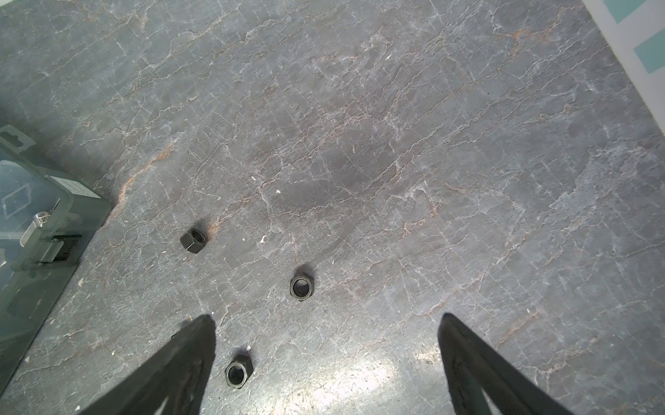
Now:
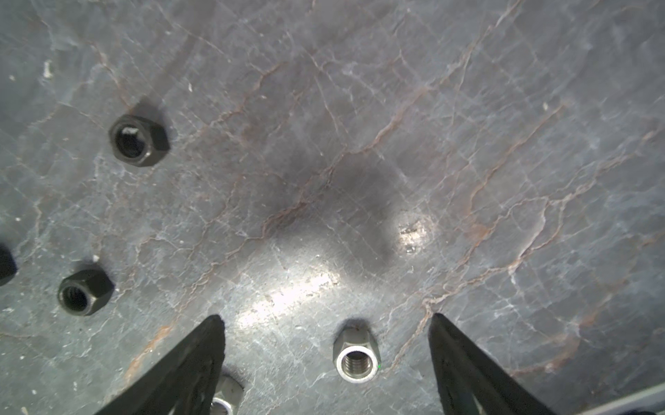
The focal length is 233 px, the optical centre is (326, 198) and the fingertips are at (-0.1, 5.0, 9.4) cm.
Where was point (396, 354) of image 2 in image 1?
out of view
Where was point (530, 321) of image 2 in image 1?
out of view
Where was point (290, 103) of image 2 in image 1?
[384, 280]
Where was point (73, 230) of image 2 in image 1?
[242, 327]
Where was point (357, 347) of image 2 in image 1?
out of view
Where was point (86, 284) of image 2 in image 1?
[245, 365]
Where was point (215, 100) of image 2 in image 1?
[345, 271]
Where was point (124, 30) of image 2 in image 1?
[307, 229]
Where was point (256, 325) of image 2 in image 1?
out of view
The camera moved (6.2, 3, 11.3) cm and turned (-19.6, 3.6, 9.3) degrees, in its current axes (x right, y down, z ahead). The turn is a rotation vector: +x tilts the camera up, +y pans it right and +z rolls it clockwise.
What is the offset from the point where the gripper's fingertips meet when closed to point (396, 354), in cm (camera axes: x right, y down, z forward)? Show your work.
In image 1: out of view, so can't triangulate
Estimated depth ≈ 13.9 cm
Right of the camera ≈ 4.2 cm
Down from the camera ≈ 8.8 cm
Offset = (right, down, depth) - fingertips = (4.2, 8.8, 13.9) - (-0.1, 5.0, 9.4) = (4.3, 3.8, 4.5) cm
Between the fingers? no
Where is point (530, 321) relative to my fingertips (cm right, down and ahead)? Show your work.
In image 1: out of view, so can't triangulate
Estimated depth ≈ 13.1 cm
Right of the camera ≈ 11.5 cm
Down from the camera ≈ 6.5 cm
Offset = (right, down, depth) - fingertips = (11.5, 6.5, 13.1) - (-0.1, 5.0, 9.4) = (11.6, 1.5, 3.7) cm
Between the fingers? no
